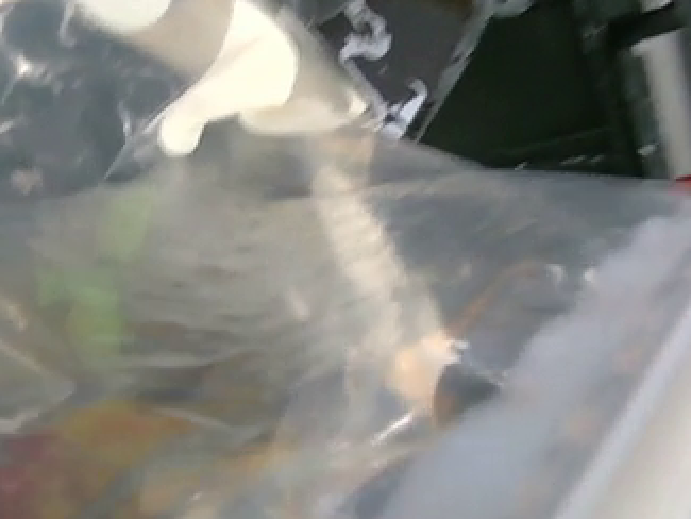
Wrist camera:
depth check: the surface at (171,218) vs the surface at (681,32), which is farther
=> the surface at (171,218)
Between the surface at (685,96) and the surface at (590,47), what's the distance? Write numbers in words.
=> twenty-two millimetres
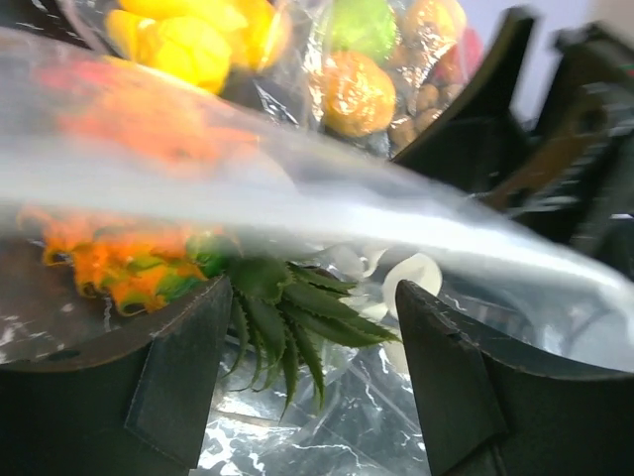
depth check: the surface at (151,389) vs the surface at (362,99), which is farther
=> the surface at (362,99)
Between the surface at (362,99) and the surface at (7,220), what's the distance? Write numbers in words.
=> two hundred fifty millimetres
